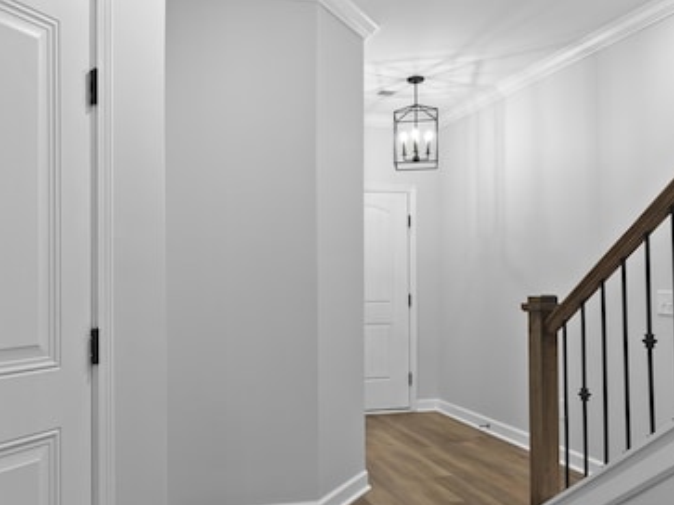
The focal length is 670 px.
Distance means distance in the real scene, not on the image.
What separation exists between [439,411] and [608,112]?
9.94 ft

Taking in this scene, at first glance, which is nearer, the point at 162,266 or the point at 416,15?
the point at 162,266

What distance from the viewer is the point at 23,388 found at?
5.15ft

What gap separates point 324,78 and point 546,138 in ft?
6.37

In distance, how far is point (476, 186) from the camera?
5.61 metres

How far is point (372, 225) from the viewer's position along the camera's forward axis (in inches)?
237

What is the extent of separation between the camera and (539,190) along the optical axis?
4.81 meters

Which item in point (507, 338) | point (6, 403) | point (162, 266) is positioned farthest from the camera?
point (507, 338)

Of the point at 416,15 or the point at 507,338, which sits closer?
the point at 416,15

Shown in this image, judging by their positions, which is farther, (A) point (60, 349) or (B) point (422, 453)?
(B) point (422, 453)

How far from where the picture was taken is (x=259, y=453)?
3.24 metres

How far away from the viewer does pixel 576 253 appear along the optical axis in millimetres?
4430

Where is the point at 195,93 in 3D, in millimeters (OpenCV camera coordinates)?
(-678, -757, 3170)

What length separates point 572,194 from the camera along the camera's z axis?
4466 mm

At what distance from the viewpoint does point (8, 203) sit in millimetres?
1542

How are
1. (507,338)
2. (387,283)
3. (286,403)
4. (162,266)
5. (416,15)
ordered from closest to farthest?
(162,266) → (286,403) → (416,15) → (507,338) → (387,283)

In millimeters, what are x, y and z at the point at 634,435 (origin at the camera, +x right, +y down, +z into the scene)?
(1627, 1015, 3840)

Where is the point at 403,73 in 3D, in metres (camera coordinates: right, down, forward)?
(0.47, -1.30, 4.99)

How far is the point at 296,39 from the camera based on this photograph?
3386 mm

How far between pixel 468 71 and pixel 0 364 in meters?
4.16

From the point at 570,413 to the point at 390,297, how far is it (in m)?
2.06

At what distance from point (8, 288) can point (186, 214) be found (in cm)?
164

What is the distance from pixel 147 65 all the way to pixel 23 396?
3.47ft
